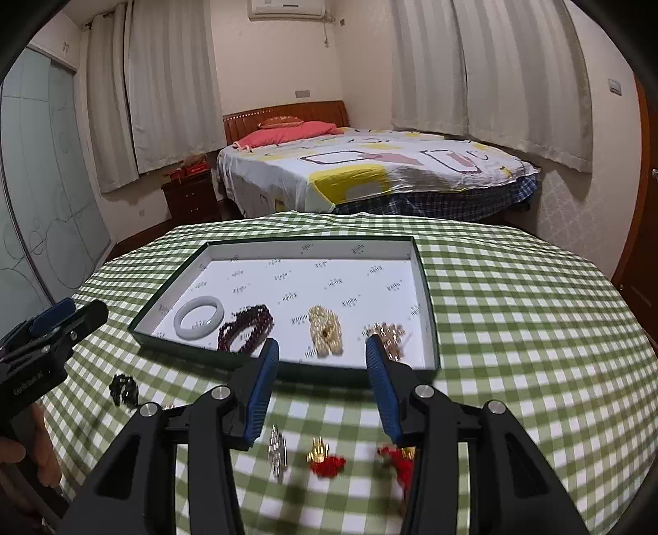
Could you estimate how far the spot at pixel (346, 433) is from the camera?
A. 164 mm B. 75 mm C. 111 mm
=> A.
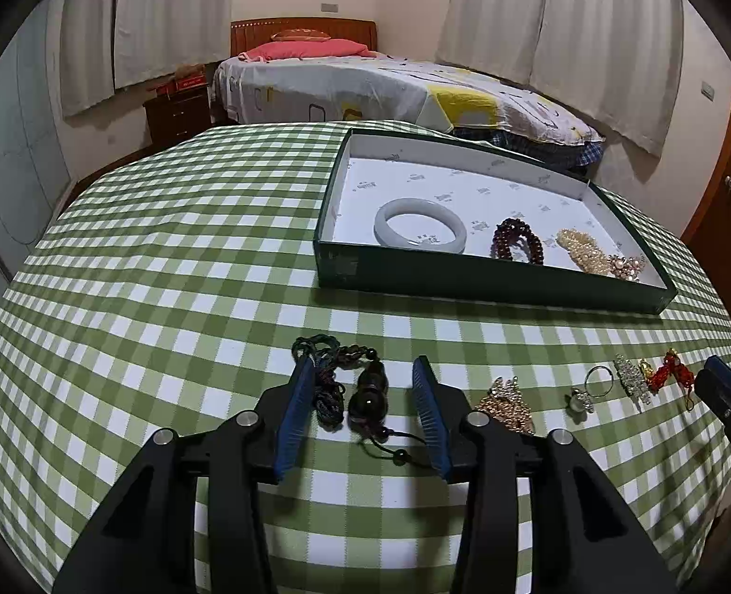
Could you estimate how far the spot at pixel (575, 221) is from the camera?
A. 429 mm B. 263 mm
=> B.
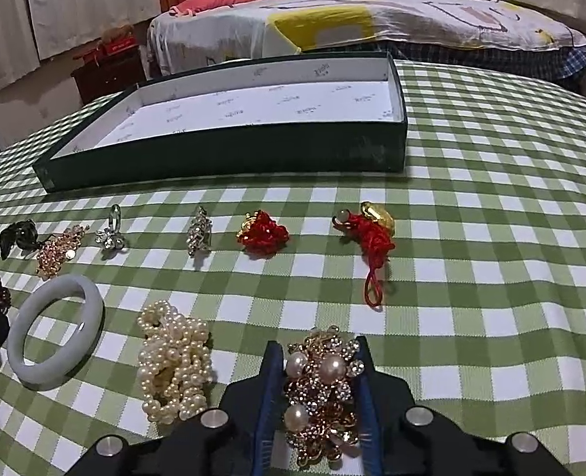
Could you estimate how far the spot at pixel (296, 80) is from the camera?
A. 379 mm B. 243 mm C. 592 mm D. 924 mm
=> A.
